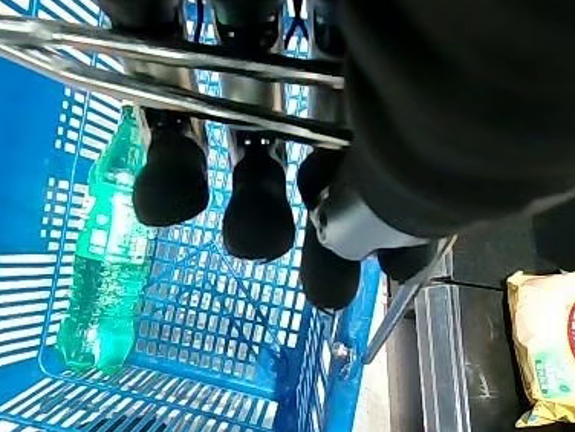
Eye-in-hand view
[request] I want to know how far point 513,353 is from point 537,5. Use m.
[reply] 0.551 meters
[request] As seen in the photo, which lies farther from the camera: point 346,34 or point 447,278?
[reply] point 447,278
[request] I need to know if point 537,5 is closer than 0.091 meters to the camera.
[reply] yes
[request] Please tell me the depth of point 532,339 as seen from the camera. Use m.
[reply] 0.502 meters
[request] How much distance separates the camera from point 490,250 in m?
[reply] 0.565 meters
